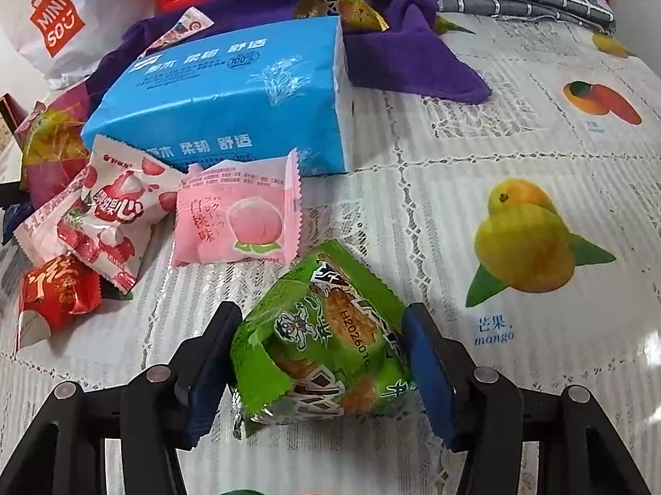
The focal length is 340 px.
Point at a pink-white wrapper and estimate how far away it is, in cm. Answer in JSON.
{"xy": [236, 210], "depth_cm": 14.2}
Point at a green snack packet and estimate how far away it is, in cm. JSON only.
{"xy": [318, 347], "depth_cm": 8.9}
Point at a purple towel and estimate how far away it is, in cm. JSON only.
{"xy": [405, 58], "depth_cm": 19.6}
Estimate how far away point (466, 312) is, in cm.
12.2
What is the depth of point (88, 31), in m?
0.322
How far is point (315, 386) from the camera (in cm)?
8.5
